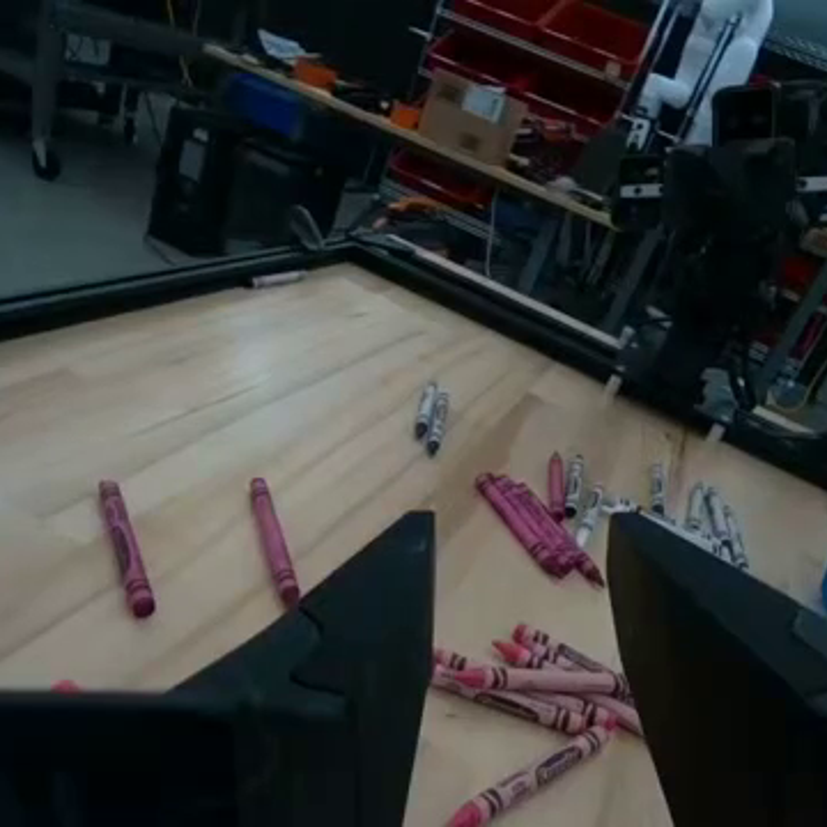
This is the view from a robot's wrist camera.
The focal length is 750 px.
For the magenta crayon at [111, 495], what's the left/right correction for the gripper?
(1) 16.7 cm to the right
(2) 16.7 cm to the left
2
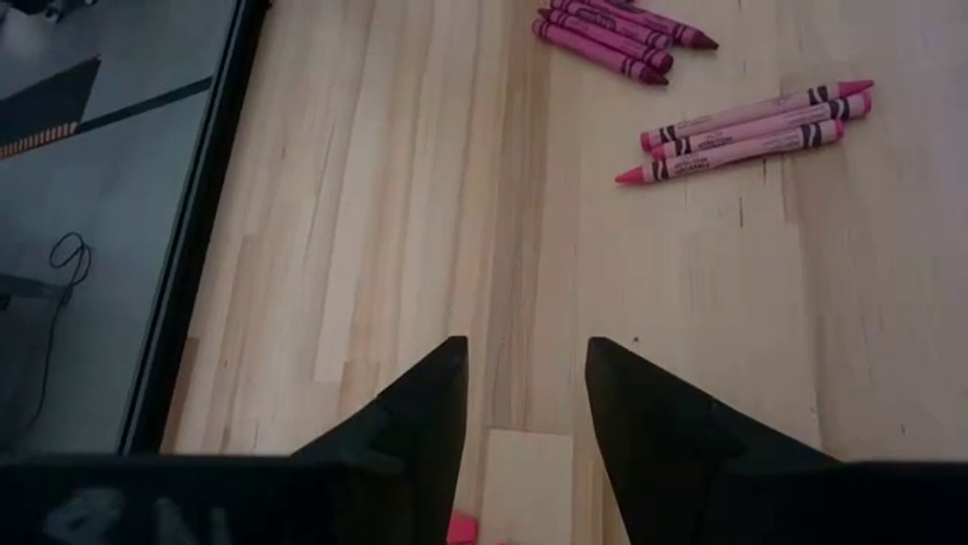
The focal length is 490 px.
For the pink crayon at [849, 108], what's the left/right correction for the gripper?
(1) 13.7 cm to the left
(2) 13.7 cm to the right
2
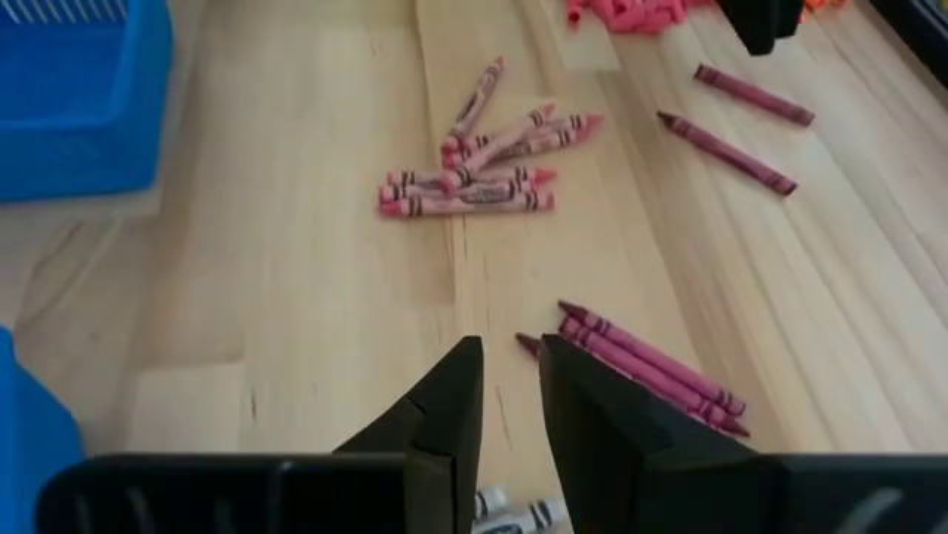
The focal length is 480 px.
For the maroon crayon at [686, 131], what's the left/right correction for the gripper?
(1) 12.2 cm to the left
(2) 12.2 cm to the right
2
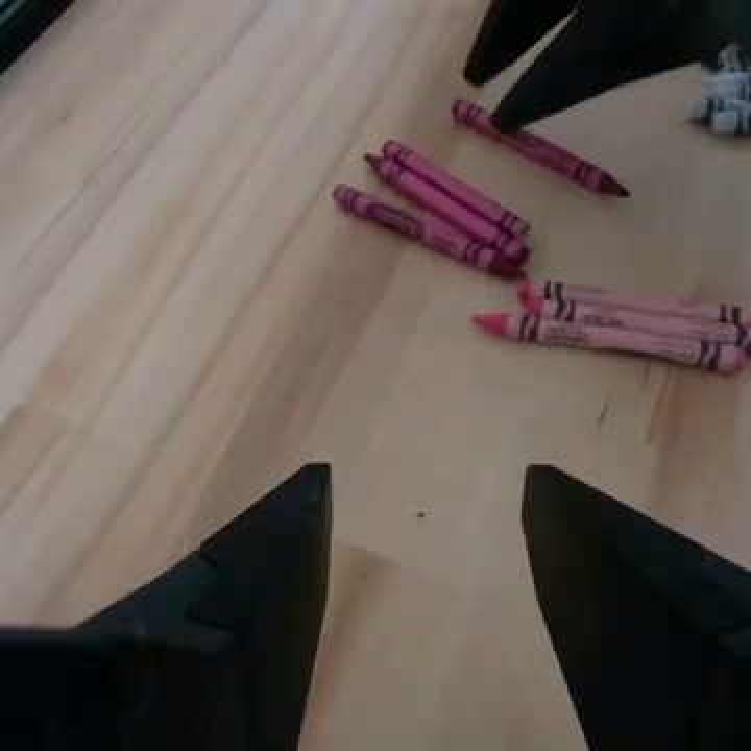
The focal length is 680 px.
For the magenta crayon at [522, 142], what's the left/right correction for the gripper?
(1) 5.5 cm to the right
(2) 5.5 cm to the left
1
